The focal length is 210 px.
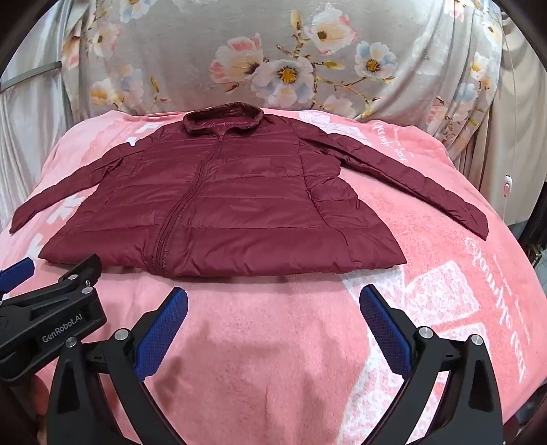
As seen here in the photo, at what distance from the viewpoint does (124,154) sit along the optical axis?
0.420 metres

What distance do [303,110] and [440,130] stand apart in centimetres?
61.1

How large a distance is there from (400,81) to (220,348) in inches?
36.51

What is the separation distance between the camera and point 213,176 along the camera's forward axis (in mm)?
327

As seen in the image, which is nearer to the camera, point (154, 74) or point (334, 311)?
point (334, 311)

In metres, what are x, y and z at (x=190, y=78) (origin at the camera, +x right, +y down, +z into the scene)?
(-0.290, -0.520, 0.551)

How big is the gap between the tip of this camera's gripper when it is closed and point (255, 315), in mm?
76

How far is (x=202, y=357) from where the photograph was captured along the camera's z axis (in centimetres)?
15.2

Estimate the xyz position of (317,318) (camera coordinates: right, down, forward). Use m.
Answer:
(0.041, 0.085, 0.188)

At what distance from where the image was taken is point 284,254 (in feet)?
0.666

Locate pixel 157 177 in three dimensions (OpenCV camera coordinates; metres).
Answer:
(-0.207, -0.091, 0.325)

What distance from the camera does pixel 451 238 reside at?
275 mm

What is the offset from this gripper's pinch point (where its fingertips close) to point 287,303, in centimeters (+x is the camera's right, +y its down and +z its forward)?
(1.1, 3.6, 6.9)

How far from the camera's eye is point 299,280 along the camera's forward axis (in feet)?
0.718

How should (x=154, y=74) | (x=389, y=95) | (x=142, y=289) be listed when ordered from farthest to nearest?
(x=389, y=95) → (x=154, y=74) → (x=142, y=289)

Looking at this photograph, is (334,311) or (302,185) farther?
(302,185)

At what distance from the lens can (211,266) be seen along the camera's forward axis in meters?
0.197

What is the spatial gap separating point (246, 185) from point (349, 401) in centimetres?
28.7

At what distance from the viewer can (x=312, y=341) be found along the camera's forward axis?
0.560 ft

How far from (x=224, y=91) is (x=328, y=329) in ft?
2.510

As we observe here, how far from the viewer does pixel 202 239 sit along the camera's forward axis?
0.683ft

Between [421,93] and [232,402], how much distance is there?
1.006 meters

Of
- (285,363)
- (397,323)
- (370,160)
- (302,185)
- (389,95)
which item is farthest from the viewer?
(389,95)

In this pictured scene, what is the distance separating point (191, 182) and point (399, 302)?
1.094 ft

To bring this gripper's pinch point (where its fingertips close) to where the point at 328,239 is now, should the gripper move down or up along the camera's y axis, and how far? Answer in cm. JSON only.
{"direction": "up", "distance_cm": 2.6}

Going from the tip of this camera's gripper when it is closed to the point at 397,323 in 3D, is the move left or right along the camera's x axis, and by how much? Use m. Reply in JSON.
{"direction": "right", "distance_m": 0.051}

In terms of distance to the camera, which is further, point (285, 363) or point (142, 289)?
point (142, 289)
